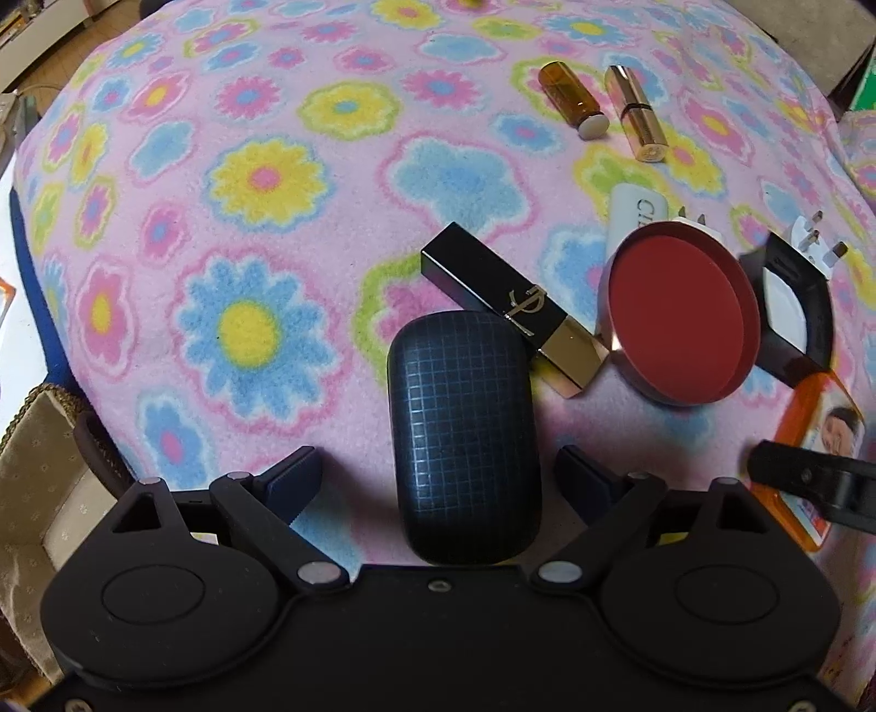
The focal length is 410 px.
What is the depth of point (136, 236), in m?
0.16
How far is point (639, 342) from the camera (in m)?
0.14
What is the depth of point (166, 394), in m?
0.15
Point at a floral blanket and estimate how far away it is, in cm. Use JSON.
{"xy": [235, 184], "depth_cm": 17.0}
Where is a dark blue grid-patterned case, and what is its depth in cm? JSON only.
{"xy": [460, 396], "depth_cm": 12.9}
